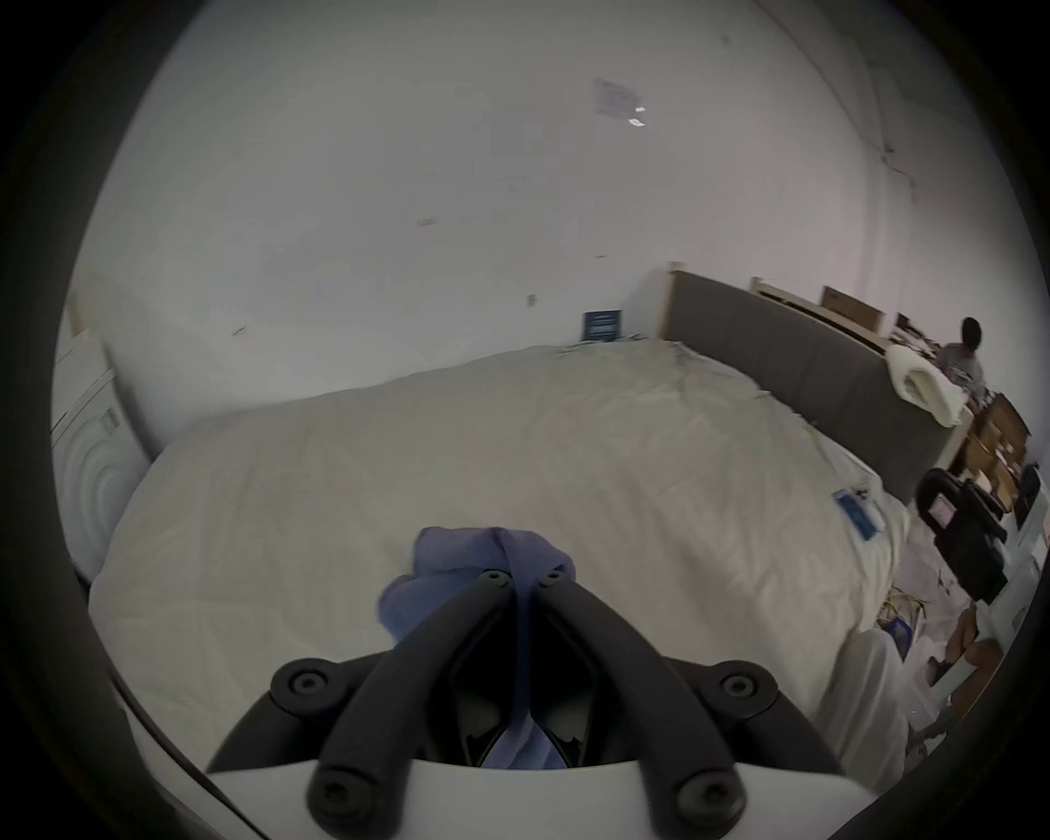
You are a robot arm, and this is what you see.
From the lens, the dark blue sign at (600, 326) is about 1.19 m away.
